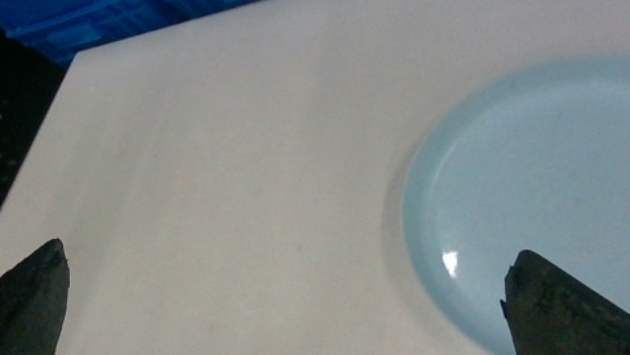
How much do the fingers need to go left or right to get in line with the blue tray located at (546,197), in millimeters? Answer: right: 165
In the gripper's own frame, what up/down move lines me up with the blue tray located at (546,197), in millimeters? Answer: down: 107
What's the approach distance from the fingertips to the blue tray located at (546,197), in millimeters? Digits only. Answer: 172
